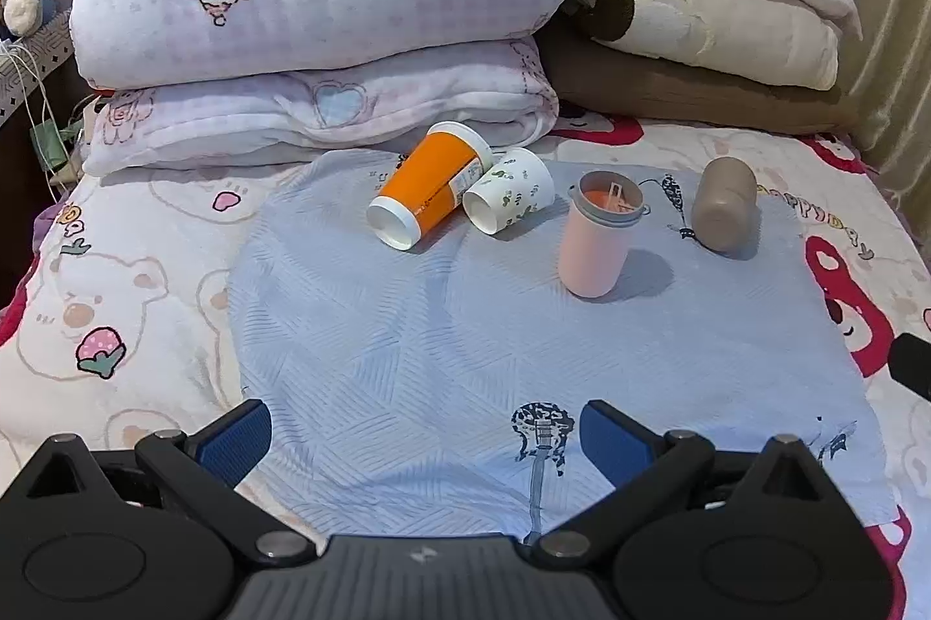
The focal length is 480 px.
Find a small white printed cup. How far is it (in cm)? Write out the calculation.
Position in the image: (511, 189)
Opposite edges: (465, 211), (547, 168)
Size in pixels = √((547 - 465)² + (211 - 168)²) = 93 px
True size ≈ 9.8 cm
Depth = focal length · true size / size in pixels = 480 · 9.8 / 93 = 50.6 cm
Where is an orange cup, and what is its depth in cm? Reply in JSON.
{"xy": [428, 184], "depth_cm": 47.0}
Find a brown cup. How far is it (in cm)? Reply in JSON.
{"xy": [724, 206], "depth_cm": 43.8}
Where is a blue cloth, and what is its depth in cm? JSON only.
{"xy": [415, 345], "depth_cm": 41.6}
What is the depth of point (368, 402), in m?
0.384
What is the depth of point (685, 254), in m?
0.481
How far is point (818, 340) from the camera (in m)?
0.399
